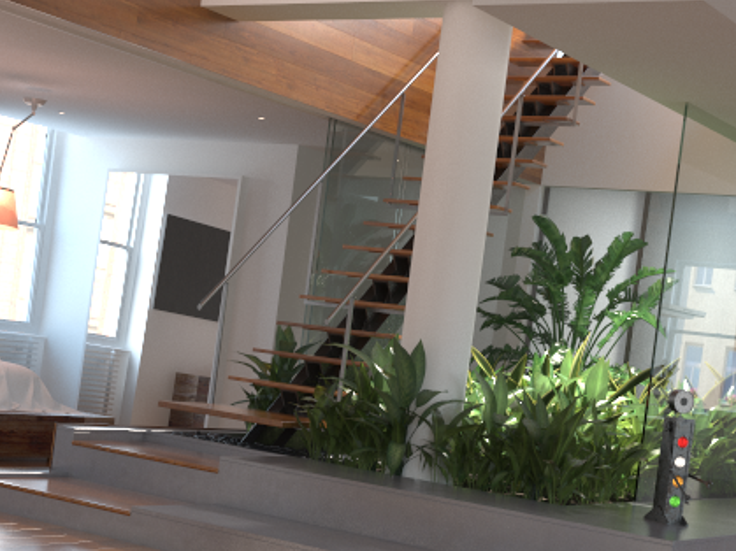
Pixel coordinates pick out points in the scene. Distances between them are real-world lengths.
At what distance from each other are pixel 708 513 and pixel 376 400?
1622 millimetres

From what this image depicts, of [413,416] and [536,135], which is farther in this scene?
[536,135]

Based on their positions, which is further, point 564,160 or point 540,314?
point 564,160

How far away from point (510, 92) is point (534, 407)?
4402mm

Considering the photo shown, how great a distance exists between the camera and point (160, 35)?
7.80 metres

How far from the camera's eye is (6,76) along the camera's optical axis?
9734 mm

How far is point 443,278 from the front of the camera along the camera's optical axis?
7.23 metres

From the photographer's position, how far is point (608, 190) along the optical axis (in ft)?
37.9

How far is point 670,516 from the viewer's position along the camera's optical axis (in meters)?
6.59

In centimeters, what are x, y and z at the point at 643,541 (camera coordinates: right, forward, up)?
(103, 595, -100)

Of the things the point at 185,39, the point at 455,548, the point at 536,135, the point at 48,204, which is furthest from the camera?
the point at 48,204

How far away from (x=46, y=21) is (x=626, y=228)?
5.36m

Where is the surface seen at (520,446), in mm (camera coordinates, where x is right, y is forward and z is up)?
(659, 6858, -747)

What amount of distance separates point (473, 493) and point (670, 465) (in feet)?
2.70

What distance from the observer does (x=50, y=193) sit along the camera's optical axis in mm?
12692

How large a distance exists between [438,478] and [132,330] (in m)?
5.41

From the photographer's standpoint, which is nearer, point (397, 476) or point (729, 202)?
point (397, 476)

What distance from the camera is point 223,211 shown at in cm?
1173

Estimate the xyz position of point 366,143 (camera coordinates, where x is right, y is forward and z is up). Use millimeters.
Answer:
(-18, 9794, 822)

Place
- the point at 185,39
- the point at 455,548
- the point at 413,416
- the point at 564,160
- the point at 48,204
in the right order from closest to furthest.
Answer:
1. the point at 455,548
2. the point at 413,416
3. the point at 185,39
4. the point at 564,160
5. the point at 48,204

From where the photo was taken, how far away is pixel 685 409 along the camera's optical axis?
6.65 metres

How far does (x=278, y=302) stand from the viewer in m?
11.5

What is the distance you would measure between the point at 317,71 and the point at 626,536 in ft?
12.9
